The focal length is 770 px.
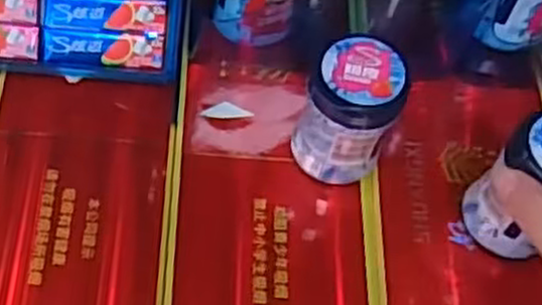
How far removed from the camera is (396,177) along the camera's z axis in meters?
0.45

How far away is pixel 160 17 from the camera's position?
0.44 meters

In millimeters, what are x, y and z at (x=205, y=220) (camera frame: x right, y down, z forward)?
(-36, 37, 422)

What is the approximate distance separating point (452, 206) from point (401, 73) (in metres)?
0.10

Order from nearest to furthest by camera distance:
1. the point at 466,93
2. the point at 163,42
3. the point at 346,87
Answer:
the point at 346,87
the point at 163,42
the point at 466,93

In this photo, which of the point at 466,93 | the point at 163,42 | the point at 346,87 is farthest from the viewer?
the point at 466,93

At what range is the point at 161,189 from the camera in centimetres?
42.9

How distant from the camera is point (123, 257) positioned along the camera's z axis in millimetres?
401

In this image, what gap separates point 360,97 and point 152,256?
136 mm

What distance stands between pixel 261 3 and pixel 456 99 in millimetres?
139

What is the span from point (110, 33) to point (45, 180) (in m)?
0.09

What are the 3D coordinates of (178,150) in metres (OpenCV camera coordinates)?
(-0.054, -0.001, 0.445)

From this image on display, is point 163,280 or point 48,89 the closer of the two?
point 163,280

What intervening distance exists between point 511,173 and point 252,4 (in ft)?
0.55

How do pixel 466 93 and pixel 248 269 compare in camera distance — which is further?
pixel 466 93

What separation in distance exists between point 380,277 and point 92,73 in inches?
7.89

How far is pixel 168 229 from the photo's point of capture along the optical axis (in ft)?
1.38

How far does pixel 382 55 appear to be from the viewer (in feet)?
1.30

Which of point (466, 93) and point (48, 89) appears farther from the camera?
point (466, 93)

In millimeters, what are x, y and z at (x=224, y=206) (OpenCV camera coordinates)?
(-26, 30, 429)

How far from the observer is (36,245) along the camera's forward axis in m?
0.40

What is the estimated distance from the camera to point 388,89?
0.39m

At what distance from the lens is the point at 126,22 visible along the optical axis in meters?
0.44
